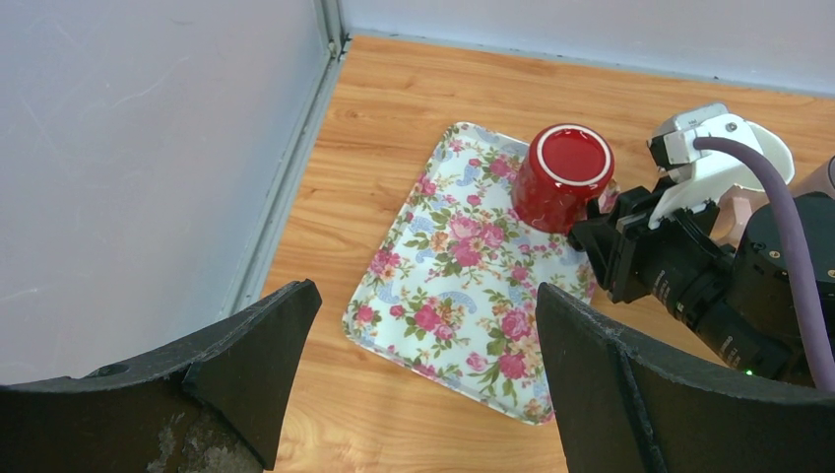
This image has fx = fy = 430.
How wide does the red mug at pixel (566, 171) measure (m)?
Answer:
0.078 metres wide.
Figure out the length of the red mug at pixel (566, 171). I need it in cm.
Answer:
Roughly 11.3 centimetres at its longest.
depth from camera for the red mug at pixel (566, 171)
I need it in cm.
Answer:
Close to 40.5 centimetres.
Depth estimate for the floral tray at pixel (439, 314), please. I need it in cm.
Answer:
It's 42.0 centimetres away.
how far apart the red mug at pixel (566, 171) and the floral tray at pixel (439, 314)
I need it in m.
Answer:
It comes to 0.184 metres.
